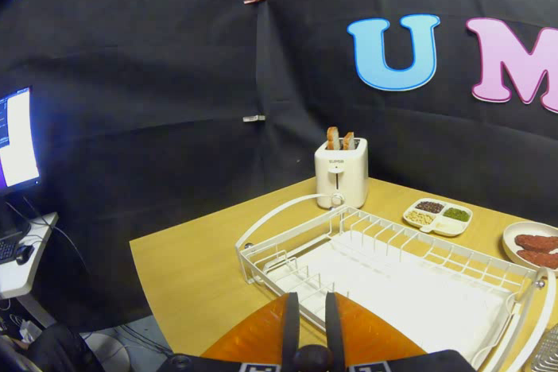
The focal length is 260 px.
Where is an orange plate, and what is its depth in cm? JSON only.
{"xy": [245, 345], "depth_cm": 8.3}
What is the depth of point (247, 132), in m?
1.026
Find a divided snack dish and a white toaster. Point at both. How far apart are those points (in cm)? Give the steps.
Divided snack dish: at (438, 216), depth ≈ 57.1 cm
White toaster: at (341, 172), depth ≈ 59.6 cm
Gap across the image ≈ 26.3 cm
Depth gap = 59.6 - 57.1 = 2.5 cm
Straight-line distance = sqrt(gap across the image^2 + depth gap^2) = sqrt(26.3^2 + 2.5^2) = 26.4 cm
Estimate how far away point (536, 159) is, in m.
0.512
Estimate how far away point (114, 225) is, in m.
0.753
